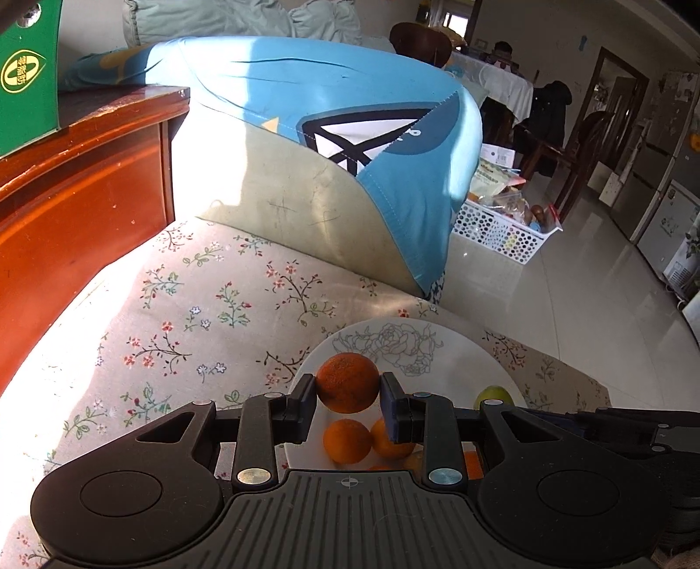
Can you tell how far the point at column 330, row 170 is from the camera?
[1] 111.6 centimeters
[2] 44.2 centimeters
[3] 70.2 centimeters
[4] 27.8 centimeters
4
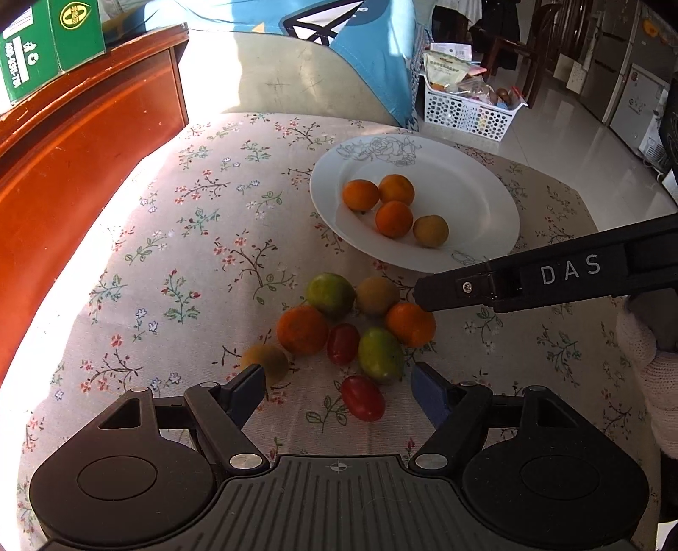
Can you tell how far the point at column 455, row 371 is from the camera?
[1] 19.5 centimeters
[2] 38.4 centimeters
1
